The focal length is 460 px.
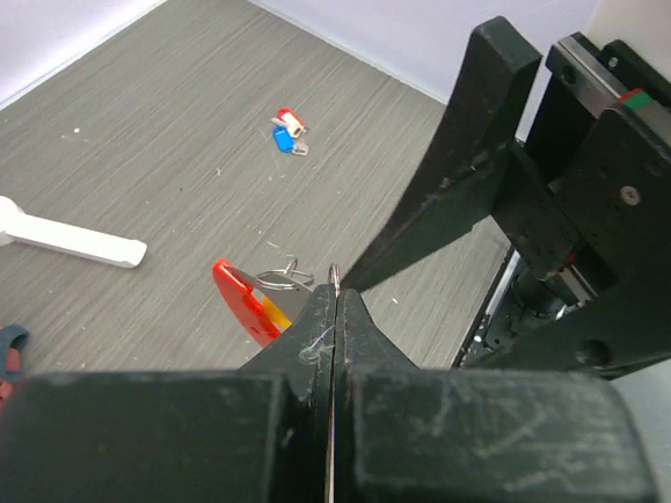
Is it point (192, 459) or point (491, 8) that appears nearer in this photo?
point (192, 459)

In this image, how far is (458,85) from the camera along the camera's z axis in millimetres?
145

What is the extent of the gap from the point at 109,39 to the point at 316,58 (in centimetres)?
33.5

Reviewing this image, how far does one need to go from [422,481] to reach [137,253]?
557mm

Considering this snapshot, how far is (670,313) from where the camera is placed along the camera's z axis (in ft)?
0.345

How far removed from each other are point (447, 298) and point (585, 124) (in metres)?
0.453

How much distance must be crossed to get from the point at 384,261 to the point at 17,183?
59.1 cm

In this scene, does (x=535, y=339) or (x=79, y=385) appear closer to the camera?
(x=79, y=385)

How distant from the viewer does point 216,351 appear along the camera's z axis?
1.683ft

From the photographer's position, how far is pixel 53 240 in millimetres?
530

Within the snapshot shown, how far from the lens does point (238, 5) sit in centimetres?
79.9

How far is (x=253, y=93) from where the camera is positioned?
2.310 ft

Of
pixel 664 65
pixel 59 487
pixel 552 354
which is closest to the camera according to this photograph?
pixel 59 487

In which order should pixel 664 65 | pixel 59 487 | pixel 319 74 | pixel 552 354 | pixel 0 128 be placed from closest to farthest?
1. pixel 59 487
2. pixel 664 65
3. pixel 552 354
4. pixel 0 128
5. pixel 319 74

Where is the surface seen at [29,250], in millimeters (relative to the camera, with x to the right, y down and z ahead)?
(-367, -1, 542)

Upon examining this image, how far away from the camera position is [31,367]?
482 mm

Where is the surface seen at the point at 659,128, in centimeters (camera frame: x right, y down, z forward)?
(8.0, -3.0, 10.9)

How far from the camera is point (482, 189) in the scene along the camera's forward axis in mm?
176

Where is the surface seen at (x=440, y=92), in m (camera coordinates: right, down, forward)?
(0.177, -0.268, 0.755)

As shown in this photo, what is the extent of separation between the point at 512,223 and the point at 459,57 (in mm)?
629

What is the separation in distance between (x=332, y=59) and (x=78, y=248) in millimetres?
494

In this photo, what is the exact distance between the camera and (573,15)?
59.3 cm

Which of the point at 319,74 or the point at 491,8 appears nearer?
the point at 491,8
